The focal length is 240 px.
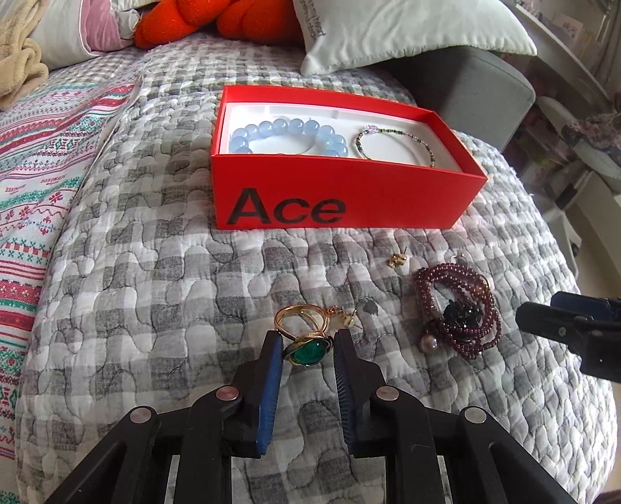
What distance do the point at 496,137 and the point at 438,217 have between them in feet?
1.200

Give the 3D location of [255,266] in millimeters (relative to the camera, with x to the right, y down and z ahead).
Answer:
(-32, 4, 162)

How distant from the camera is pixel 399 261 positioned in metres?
0.183

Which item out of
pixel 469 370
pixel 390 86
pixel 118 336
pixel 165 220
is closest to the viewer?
pixel 118 336

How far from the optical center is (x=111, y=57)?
0.449 meters

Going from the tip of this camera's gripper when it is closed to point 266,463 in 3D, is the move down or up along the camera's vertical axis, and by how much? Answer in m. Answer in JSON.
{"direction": "down", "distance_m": 0.055}

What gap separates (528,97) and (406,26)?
0.241 m

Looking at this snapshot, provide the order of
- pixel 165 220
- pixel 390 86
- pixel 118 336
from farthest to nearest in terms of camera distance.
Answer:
pixel 390 86, pixel 165 220, pixel 118 336

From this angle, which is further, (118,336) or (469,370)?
(469,370)

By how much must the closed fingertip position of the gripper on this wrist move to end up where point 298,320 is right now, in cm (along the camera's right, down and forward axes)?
(-0.7, -0.3, 1.8)

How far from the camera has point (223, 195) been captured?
0.149 m

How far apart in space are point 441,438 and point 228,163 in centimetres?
14.4

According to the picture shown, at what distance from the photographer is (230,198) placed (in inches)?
6.01

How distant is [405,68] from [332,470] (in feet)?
1.900

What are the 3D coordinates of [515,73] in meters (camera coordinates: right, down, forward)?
(0.335, -0.308, 0.299)

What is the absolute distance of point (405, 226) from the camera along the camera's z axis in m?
0.202

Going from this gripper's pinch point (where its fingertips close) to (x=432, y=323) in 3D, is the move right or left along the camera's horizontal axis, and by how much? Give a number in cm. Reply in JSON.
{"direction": "right", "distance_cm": 7.0}

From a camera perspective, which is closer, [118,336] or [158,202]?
[118,336]

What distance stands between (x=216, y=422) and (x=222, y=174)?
0.381 ft

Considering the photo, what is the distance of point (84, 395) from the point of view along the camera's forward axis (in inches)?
3.81

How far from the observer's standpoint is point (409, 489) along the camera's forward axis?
0.044 m

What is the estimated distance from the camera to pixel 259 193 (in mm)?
153

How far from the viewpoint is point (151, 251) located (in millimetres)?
153

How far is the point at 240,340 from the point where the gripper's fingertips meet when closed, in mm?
35

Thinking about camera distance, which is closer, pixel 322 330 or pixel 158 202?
pixel 322 330

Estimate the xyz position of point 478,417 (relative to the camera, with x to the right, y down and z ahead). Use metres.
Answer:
(0.047, 0.045, 0.062)
